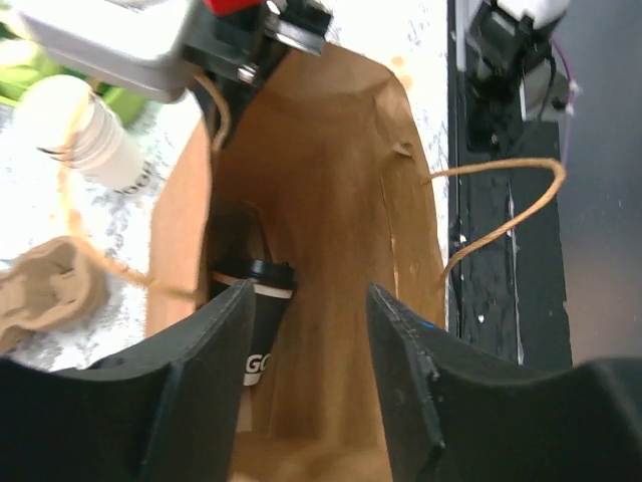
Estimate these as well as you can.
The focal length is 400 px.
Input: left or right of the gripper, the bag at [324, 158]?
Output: Hmm, right.
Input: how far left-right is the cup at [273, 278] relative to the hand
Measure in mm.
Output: It comes to 38 millimetres to the left.
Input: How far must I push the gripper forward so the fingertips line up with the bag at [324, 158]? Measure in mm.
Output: Roughly 213 millimetres ahead of the tips.
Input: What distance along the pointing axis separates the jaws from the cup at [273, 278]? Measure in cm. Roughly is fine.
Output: Approximately 14 centimetres.
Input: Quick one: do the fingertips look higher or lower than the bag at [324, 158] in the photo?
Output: In the photo, the fingertips appear lower than the bag at [324, 158].
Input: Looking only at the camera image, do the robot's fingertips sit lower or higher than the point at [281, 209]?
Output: In the camera image, the robot's fingertips appear lower than the point at [281, 209].
